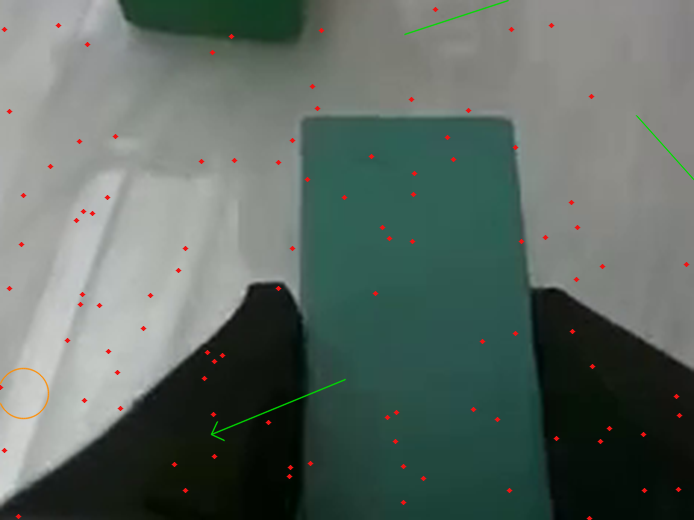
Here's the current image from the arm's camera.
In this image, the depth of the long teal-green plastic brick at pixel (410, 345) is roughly 0.092 m.
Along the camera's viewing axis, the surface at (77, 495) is 0.064 m out.
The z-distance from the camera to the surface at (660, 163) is 0.115 m.
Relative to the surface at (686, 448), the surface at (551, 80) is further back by 0.047 m.
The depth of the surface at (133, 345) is 0.106 m.
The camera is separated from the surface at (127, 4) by 0.116 m.
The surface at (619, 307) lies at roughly 0.109 m from the camera.
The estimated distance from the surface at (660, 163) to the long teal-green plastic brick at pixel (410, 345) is 0.044 m.
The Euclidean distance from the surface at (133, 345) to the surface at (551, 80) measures 0.060 m.
